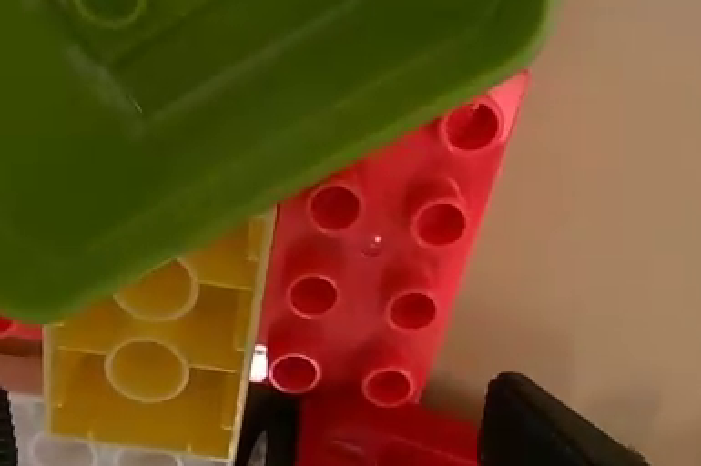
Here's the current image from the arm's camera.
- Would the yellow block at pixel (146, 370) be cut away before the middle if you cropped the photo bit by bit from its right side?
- No
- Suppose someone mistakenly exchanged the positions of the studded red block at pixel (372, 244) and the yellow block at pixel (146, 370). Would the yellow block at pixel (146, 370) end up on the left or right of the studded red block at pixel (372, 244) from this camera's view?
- Right
